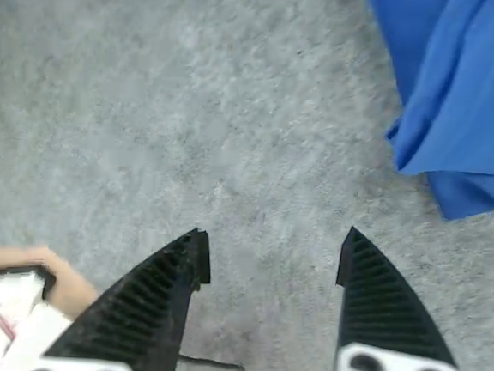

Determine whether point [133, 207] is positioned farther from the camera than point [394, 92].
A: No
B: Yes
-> B
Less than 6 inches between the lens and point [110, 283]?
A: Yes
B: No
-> B
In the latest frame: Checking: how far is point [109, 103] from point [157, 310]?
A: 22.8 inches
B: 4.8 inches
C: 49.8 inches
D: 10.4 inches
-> B
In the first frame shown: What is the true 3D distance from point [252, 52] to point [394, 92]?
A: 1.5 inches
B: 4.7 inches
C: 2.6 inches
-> C
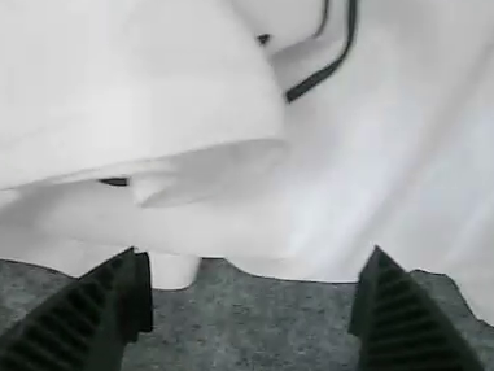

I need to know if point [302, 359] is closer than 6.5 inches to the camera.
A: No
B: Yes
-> A
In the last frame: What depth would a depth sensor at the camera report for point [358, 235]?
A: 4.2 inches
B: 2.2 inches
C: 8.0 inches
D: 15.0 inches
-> C
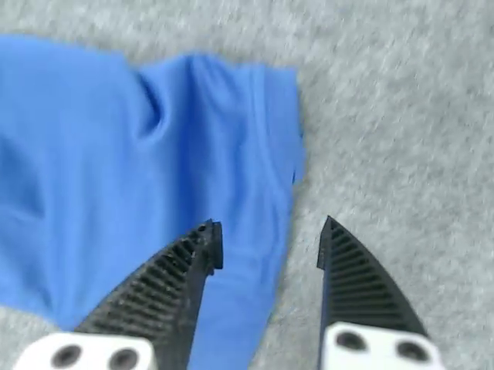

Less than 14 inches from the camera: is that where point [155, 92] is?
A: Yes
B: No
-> A
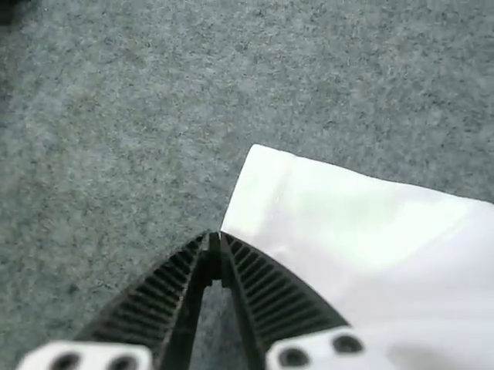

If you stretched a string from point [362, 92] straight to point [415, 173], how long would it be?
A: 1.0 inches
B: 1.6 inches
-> B
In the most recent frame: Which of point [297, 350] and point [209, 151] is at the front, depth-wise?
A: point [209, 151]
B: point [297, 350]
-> B
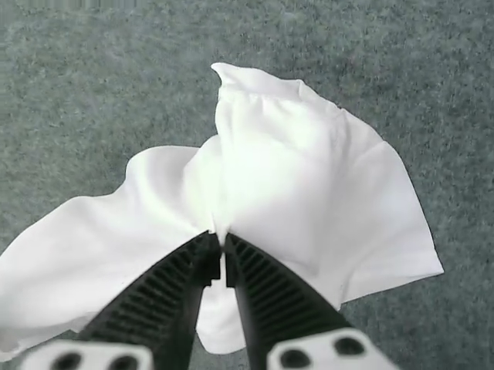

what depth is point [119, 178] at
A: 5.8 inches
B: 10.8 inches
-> B
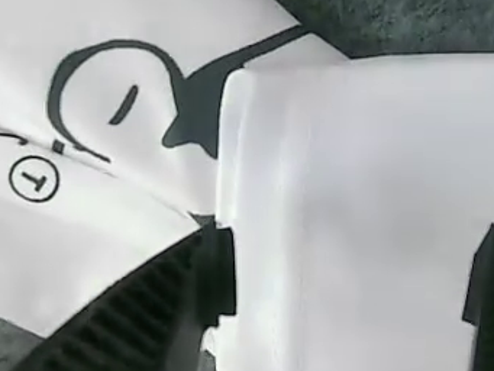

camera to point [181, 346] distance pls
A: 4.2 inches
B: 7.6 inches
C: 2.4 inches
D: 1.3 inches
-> A
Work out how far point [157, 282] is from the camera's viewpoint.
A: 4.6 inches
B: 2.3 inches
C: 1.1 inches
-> A
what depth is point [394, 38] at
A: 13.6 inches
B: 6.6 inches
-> B
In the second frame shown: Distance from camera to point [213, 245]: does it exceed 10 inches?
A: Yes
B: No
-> B
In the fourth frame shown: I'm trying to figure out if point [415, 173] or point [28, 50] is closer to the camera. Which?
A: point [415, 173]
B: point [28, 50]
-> A
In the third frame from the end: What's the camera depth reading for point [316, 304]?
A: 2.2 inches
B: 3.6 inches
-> B
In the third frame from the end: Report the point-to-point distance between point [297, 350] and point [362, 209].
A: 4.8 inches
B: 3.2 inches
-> B
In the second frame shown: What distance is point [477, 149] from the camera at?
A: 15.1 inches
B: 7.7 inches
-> B
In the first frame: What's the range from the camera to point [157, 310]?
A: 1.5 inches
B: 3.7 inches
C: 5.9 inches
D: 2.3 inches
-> B
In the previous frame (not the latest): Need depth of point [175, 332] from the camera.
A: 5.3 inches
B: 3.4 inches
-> B
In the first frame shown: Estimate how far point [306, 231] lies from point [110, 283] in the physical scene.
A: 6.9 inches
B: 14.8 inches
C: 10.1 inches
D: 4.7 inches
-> D
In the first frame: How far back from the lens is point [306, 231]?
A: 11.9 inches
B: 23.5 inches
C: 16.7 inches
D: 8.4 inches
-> D
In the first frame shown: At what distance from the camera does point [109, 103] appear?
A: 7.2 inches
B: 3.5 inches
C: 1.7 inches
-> A
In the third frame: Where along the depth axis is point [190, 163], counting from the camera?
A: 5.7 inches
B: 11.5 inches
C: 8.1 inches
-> C
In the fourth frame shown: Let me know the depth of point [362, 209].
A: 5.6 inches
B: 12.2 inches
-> A
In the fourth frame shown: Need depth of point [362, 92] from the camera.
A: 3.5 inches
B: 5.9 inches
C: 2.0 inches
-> B
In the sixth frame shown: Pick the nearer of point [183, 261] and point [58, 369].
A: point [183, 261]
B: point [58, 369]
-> B
